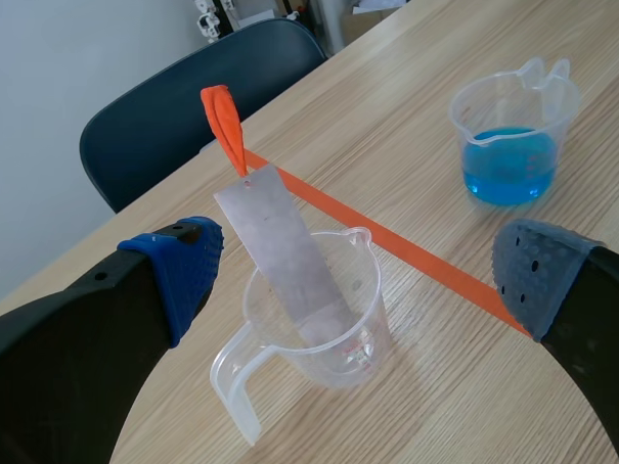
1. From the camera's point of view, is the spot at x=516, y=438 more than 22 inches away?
No
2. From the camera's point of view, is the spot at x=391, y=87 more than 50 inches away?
No
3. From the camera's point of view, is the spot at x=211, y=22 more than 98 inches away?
No
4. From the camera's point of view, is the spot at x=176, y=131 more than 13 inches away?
Yes
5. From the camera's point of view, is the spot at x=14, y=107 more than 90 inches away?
No
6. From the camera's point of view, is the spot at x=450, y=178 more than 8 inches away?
Yes
